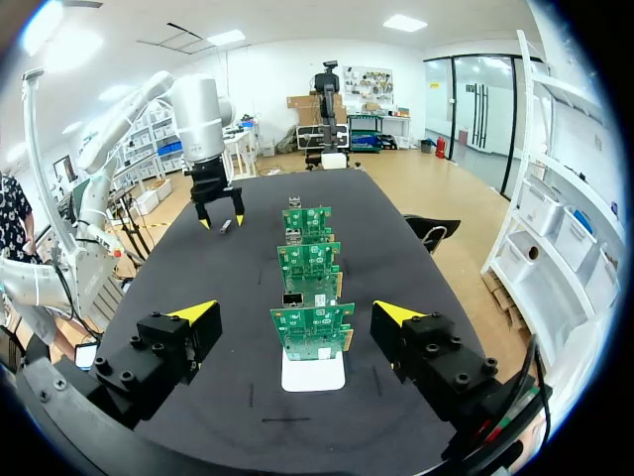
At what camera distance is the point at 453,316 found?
25.2cm

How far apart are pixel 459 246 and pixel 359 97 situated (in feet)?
11.52

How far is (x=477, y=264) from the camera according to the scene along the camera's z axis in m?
1.27

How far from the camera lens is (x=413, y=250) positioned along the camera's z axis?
393 millimetres

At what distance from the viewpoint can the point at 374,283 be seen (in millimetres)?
341

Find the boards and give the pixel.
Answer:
(309, 298)

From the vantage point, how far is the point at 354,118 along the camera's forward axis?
359.9 centimetres

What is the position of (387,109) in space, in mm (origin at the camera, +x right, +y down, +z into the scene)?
(1743, -2594, 3638)

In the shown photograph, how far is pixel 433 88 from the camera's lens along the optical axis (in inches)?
121.94

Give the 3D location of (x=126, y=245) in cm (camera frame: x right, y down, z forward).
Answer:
(-216.5, 15.9, 184.7)

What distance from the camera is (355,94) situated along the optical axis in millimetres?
3483

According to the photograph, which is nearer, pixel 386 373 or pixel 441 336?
pixel 441 336

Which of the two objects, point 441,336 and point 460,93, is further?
point 460,93

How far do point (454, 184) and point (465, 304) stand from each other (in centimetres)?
215.3

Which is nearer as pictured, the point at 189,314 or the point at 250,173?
the point at 189,314

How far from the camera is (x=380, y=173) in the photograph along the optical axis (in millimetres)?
2847

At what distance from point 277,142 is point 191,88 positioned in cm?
396.5

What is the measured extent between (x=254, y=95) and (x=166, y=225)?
2961mm
